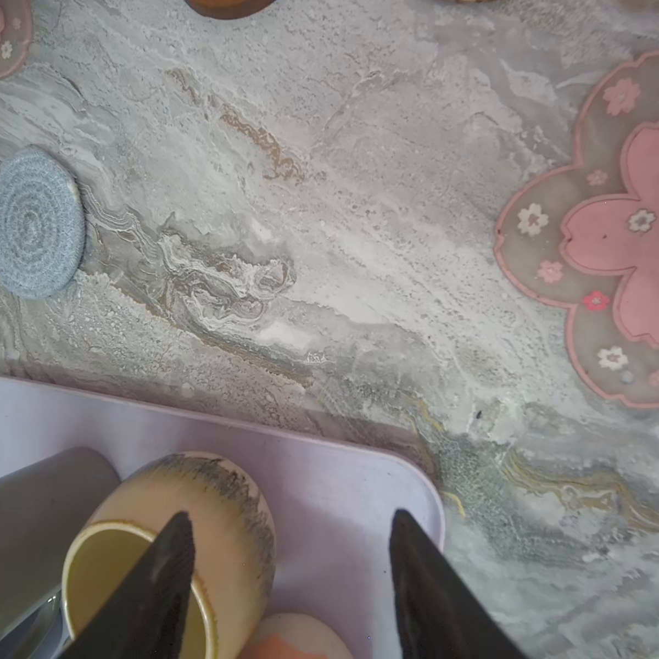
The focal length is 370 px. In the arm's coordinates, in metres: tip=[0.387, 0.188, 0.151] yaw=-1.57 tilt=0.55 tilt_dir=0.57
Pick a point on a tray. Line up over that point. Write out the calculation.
Tray: pixel (328, 474)
Where the gripper would land: (354, 407)
Gap right in the picture ≈ -0.016 m
Gap up in the picture ≈ -0.040 m
Picture right, in the arm's axes = (cos(yaw), sin(yaw)) = (cos(-1.57), sin(-1.57)) = (0.001, -1.000)
Picture up, in the arm's axes = (-sin(yaw), cos(yaw)) = (1.000, 0.001)
Move = gap right * picture right + gap up * picture up = -0.016 * (0.001, -1.000) + (-0.040) * (1.000, 0.001) = (-0.040, 0.016) m
Goal = tip + move = (0.387, 0.188) + (-0.040, 0.016) = (0.347, 0.204) m
Distance to move = sqrt((-0.040)^2 + 0.016^2) = 0.043 m
Already lined up (within 0.02 m)? 0.043 >= 0.02, so no
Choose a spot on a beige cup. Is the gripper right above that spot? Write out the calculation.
Beige cup: pixel (214, 501)
Where the gripper would land: (354, 407)
Gap right in the picture ≈ -0.061 m
Gap up in the picture ≈ -0.035 m
Picture right, in the arm's axes = (cos(yaw), sin(yaw)) = (cos(-1.57), sin(-1.57)) = (0.001, -1.000)
Picture up, in the arm's axes = (-sin(yaw), cos(yaw)) = (1.000, 0.001)
Move = gap right * picture right + gap up * picture up = -0.061 * (0.001, -1.000) + (-0.035) * (1.000, 0.001) = (-0.035, 0.061) m
Goal = tip + move = (0.387, 0.188) + (-0.035, 0.061) = (0.352, 0.249) m
Distance to move = sqrt((-0.035)^2 + 0.061^2) = 0.070 m
Lined up (within 0.02 m)? 0.070 >= 0.02, so no
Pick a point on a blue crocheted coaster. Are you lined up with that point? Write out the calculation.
Blue crocheted coaster: pixel (32, 223)
Where the gripper would land: (354, 407)
Gap right in the picture ≈ -0.250 m
Gap up in the picture ≈ 0.120 m
Picture right, in the arm's axes = (cos(yaw), sin(yaw)) = (cos(-1.57), sin(-1.57)) = (0.001, -1.000)
Picture up, in the arm's axes = (-sin(yaw), cos(yaw)) = (1.000, 0.001)
Move = gap right * picture right + gap up * picture up = -0.250 * (0.001, -1.000) + 0.120 * (1.000, 0.001) = (0.120, 0.250) m
Goal = tip + move = (0.387, 0.188) + (0.120, 0.250) = (0.507, 0.438) m
Distance to move = sqrt(0.120^2 + 0.250^2) = 0.277 m
Lined up (within 0.02 m)? 0.277 >= 0.02, so no
